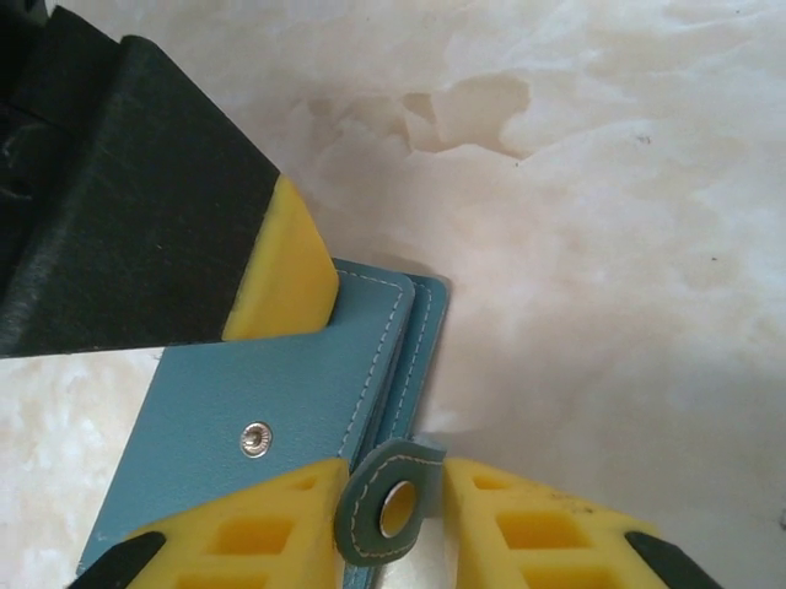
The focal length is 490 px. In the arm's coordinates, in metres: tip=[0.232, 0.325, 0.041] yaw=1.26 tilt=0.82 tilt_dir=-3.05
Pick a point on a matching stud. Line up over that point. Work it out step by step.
Matching stud: pixel (256, 438)
Spot straight below the gripper: (396, 482)
Gap right in the image ≈ -0.045 m
Gap up in the image ≈ 0.009 m
Image right, in the arm's axes = (cos(yaw), sin(yaw)) = (cos(1.26), sin(1.26)) = (0.306, 0.952)
Image up, in the arm's axes = (-sin(yaw), cos(yaw)) = (-0.952, 0.306)
Move = gap right × image right + gap up × image up = -0.045 × (0.306, 0.952) + 0.009 × (-0.952, 0.306) = (-0.022, -0.040) m
Target = tip + move = (0.232, 0.325) + (-0.022, -0.040) = (0.210, 0.285) m
Distance to move = √((-0.022)² + (-0.040)²) = 0.046 m
Lined up before the move (within 0.02 m)? 0.046 ≥ 0.02, so no
